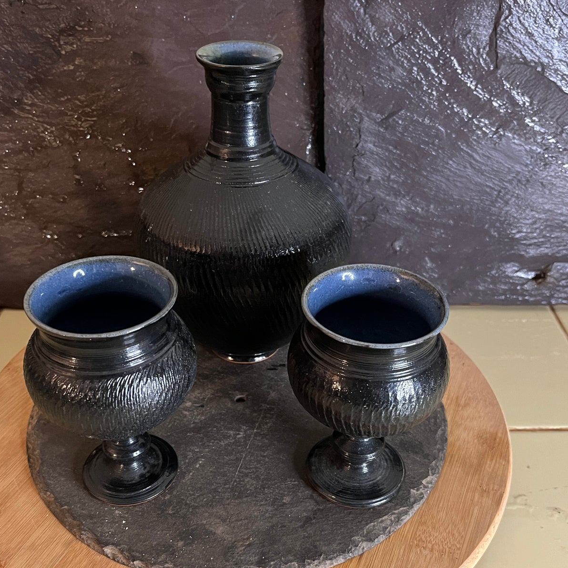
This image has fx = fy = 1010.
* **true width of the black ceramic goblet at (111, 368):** 10 centimetres
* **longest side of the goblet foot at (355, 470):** 7 centimetres
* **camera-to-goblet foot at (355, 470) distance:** 67 centimetres
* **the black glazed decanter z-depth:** 68 centimetres
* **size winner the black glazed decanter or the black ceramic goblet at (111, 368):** The black glazed decanter
